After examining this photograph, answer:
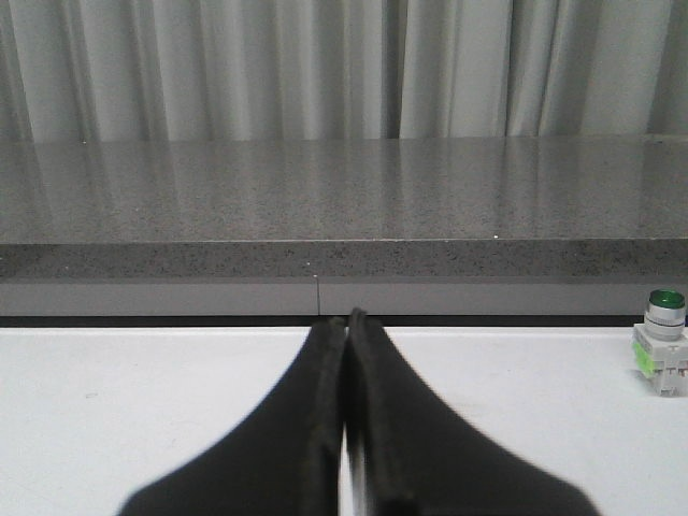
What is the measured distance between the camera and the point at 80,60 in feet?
3.653

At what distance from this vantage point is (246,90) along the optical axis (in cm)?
112.4

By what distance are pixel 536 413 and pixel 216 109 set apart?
961 millimetres

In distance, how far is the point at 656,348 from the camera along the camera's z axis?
41.3 cm

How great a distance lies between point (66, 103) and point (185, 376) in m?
0.918

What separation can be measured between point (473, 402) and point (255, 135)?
872 millimetres

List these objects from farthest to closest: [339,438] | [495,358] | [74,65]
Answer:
[74,65] → [495,358] → [339,438]

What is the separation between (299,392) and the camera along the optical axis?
88mm

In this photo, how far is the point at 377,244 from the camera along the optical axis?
1.682 ft

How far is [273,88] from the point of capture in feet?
3.793

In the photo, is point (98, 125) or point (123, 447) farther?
point (98, 125)

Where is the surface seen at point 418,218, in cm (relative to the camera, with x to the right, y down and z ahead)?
(8.1, -1.7, 57.6)

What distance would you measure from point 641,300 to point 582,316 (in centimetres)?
5.7

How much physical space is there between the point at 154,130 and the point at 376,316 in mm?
836

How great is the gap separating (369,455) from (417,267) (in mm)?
448

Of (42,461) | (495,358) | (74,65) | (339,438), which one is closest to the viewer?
(339,438)

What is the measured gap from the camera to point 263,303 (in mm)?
549

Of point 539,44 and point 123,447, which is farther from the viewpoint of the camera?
point 539,44

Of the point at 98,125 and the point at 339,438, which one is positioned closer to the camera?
the point at 339,438

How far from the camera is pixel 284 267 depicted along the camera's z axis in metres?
0.527

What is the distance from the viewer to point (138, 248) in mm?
527

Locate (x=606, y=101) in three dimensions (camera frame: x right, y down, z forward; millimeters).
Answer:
(559, -283, 1134)

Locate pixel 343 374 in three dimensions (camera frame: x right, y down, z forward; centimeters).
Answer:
(0.0, 2.8, 10.7)
